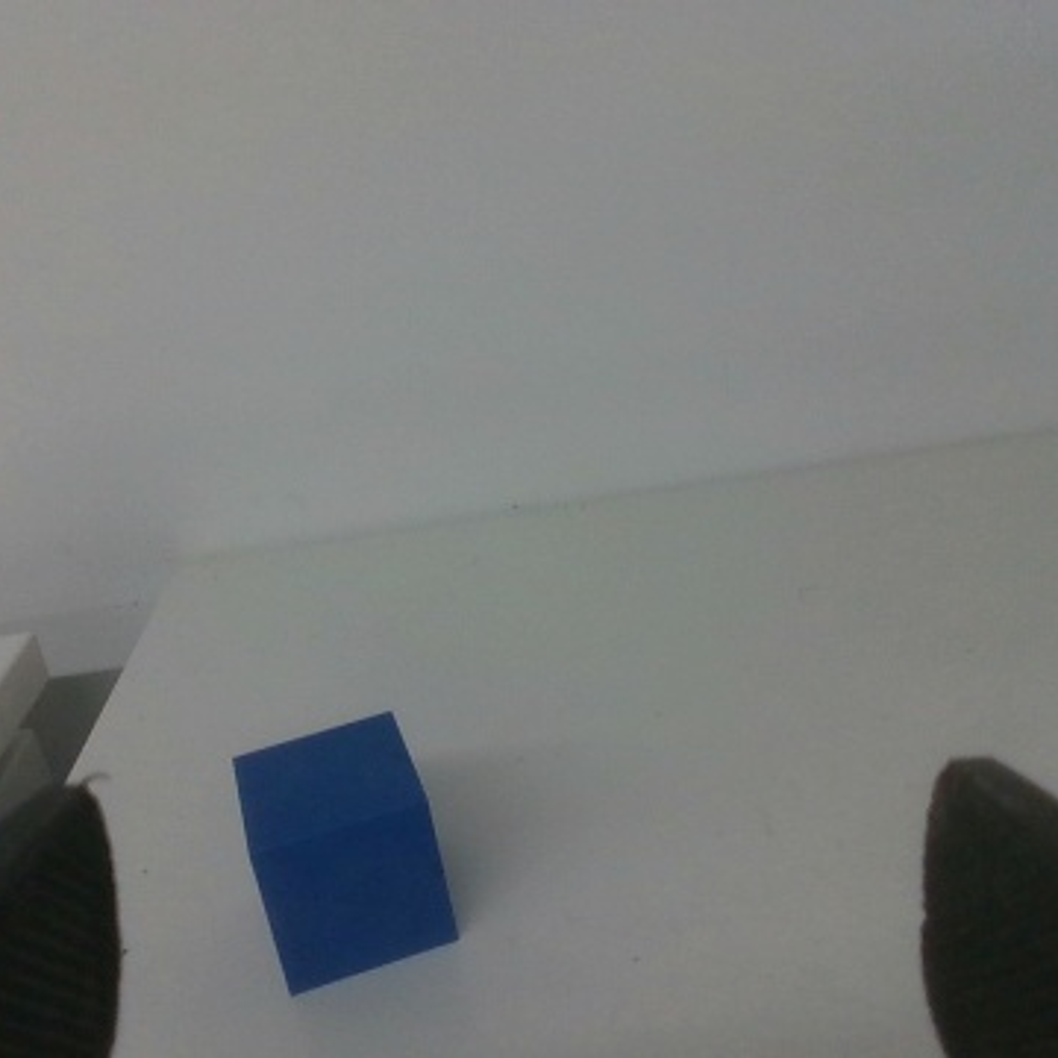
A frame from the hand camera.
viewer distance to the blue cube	359 mm.
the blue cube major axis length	68 mm.
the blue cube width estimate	48 mm.
